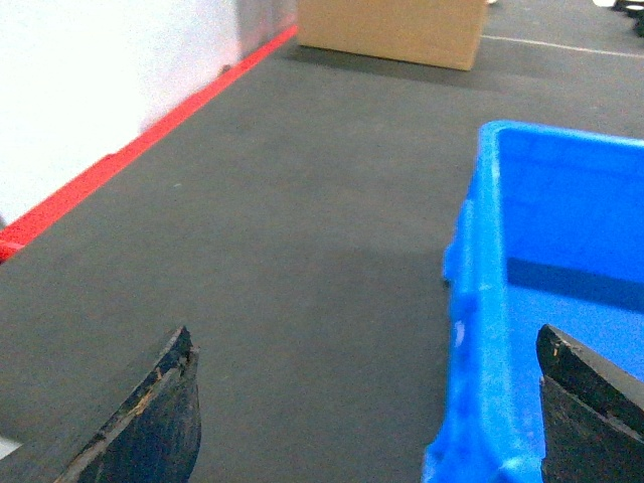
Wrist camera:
Q1. What depth does the camera see the spot at pixel column 164, row 359 at? In centimeters, please. Reply in plain English.
A1. Maybe 8 cm.

Q2. Depth estimate for the dark table near column 291, row 232, please. In centimeters, please. Reply in plain English.
A2. Looks like 52 cm.

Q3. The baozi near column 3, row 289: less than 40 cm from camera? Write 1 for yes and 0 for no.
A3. I can't answer that: there isn't a baozi in the photo.

